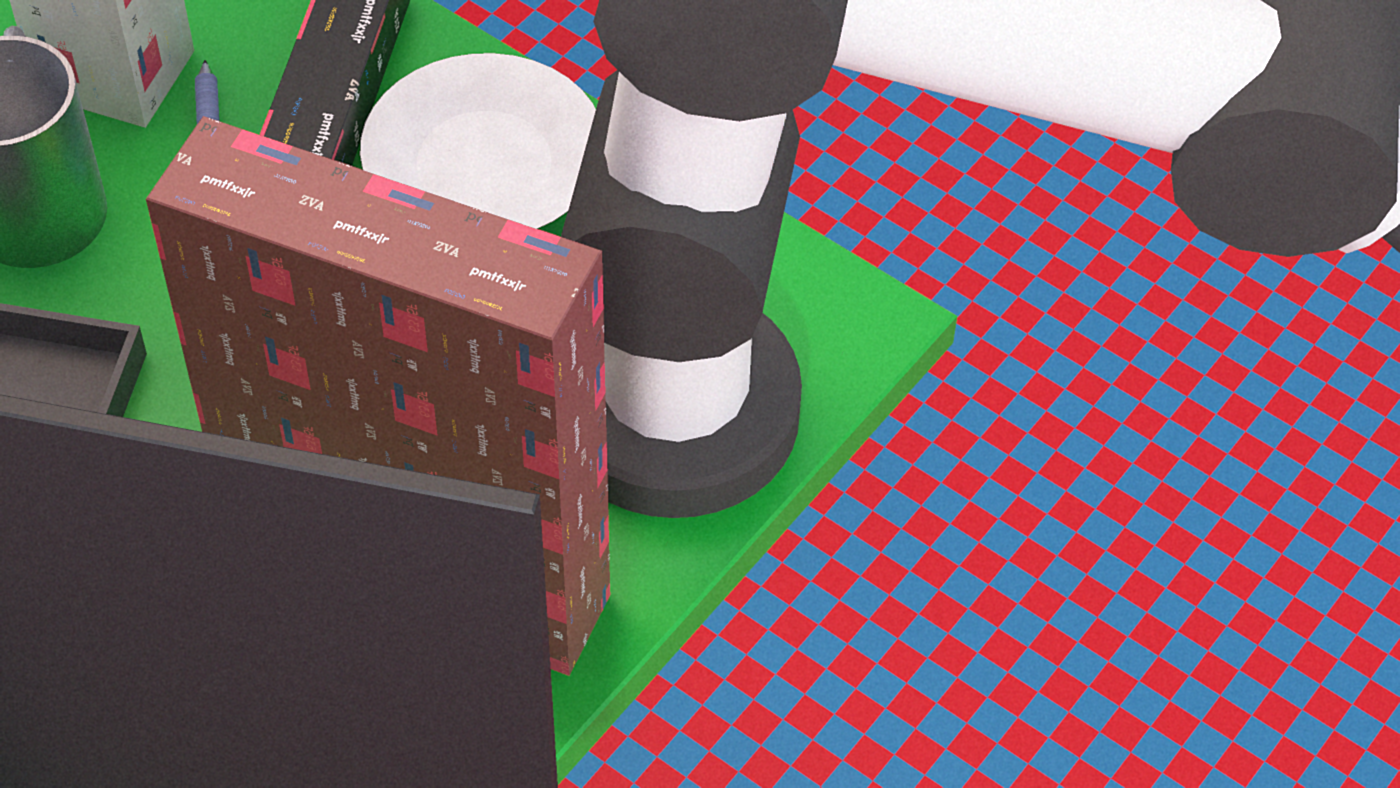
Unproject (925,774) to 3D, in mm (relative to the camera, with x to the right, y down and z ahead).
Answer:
(196, 330, 2328)

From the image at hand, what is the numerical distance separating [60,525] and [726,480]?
52.8cm

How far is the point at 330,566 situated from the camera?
927 millimetres

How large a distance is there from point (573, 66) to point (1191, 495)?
0.789 m

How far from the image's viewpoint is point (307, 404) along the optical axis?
4.159 feet

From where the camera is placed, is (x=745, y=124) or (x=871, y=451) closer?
(x=745, y=124)

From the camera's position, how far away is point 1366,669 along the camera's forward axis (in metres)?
2.394

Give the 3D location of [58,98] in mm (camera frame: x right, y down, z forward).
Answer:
(-362, -167, 1515)

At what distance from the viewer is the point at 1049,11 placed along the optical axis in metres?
1.186

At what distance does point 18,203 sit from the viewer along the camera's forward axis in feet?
4.857

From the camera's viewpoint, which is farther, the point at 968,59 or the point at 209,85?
the point at 209,85

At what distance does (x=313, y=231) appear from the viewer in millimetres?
1172

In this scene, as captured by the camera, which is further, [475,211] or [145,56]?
[145,56]

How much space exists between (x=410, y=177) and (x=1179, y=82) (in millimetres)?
517

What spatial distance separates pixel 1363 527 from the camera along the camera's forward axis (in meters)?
2.481

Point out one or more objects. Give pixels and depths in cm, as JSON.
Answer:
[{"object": "mug", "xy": [45, 160], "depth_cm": 146.3}, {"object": "box", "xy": [394, 337], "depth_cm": 119.0}]

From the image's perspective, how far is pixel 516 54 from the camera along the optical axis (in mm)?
1626

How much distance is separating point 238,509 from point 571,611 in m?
0.444
